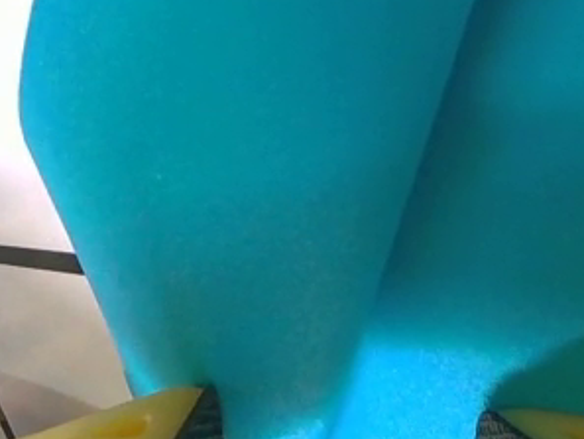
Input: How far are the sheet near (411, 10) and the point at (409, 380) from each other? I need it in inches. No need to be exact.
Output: 2 inches
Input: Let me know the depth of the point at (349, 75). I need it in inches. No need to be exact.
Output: 3 inches
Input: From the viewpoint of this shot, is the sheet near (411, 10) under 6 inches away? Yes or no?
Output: yes
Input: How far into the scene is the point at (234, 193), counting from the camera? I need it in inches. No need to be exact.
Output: 4 inches
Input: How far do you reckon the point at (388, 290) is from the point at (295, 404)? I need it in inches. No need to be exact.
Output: 1 inch
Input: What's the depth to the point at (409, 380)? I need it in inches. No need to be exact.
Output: 4 inches
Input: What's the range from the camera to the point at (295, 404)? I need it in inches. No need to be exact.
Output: 4 inches
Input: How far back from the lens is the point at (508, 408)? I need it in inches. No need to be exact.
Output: 3 inches
